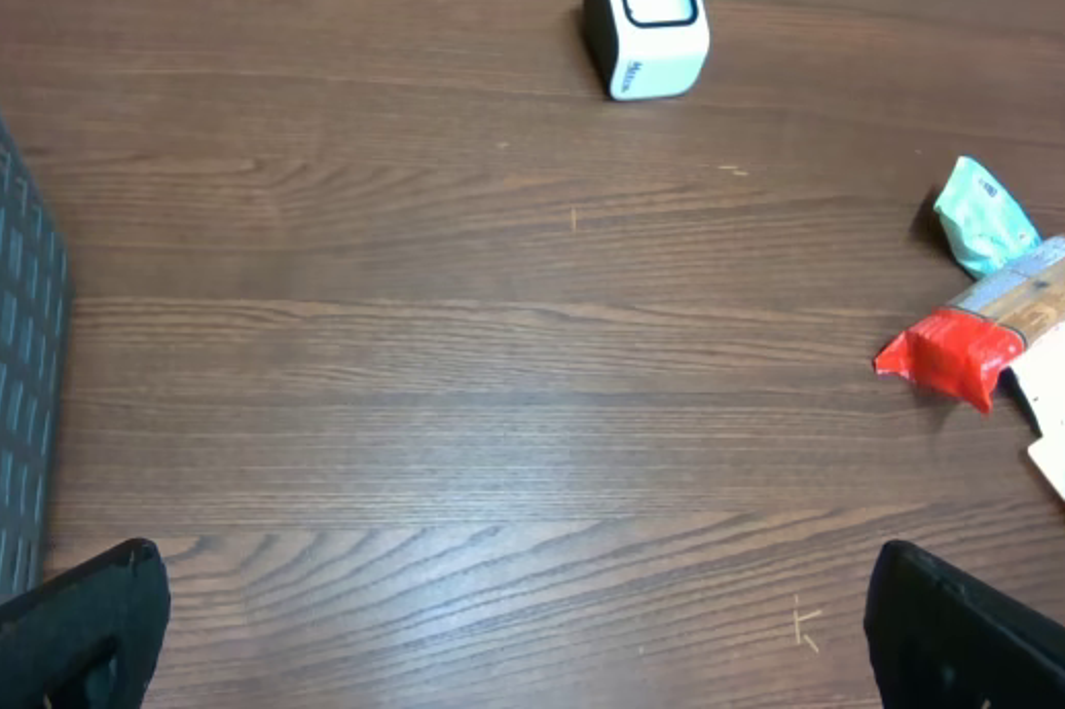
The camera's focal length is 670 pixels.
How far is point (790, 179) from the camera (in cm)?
61.0
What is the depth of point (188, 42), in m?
0.549
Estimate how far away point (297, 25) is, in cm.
57.7
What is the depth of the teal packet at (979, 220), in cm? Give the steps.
Actual size ≈ 9.0 cm
Endpoints: (951, 178), (1007, 262)
Apparent size = √((1007 − 951)² + (262 − 178)²) = 101 px
Depth = focal length × actual size ÷ apparent size = 670 × 9.0 ÷ 101 = 59.7 cm
